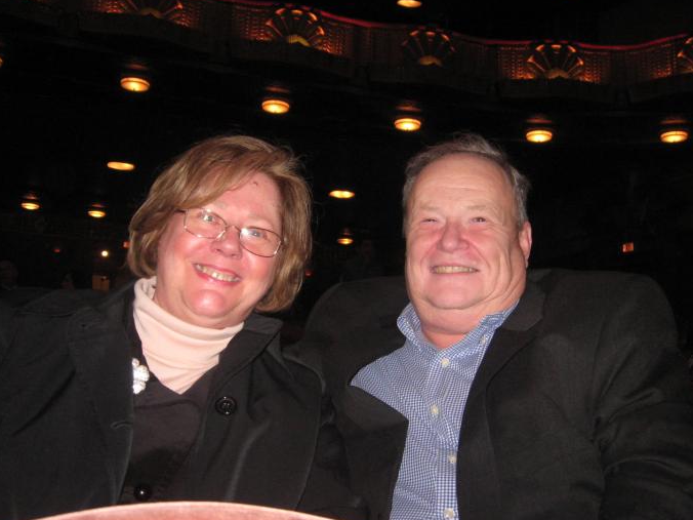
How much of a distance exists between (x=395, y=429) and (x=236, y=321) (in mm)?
581

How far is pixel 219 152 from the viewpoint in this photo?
1876 mm

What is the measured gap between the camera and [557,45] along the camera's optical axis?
8724 mm

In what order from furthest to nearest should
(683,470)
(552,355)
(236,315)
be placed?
(236,315), (552,355), (683,470)

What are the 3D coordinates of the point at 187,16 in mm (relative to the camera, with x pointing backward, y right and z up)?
(-7695, -2075, 3163)

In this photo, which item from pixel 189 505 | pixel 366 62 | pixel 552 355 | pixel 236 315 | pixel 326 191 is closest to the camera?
pixel 189 505

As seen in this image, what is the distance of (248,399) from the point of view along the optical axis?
1649 millimetres

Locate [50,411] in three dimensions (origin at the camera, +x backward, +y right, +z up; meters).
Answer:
(-1.48, -0.74, -0.38)

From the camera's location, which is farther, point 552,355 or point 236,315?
point 236,315

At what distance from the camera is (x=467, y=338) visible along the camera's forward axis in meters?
1.75

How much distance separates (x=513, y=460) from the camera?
142 centimetres

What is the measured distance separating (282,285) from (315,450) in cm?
64

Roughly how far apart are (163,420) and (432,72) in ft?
23.0

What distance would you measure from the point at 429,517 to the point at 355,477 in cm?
24

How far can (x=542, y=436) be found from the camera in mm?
1416

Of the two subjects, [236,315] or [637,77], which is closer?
[236,315]

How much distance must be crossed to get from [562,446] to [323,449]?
0.70 meters

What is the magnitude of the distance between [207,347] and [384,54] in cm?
748

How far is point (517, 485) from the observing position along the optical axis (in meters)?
1.40

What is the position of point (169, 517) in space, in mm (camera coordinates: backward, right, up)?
(-361, -108, -157)

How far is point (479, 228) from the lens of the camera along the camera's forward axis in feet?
6.08

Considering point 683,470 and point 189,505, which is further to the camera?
point 683,470

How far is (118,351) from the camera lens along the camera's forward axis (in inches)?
61.7
